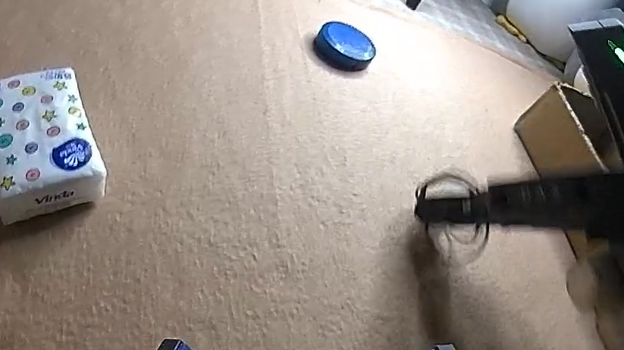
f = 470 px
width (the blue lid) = 0.050 meters
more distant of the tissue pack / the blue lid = The blue lid
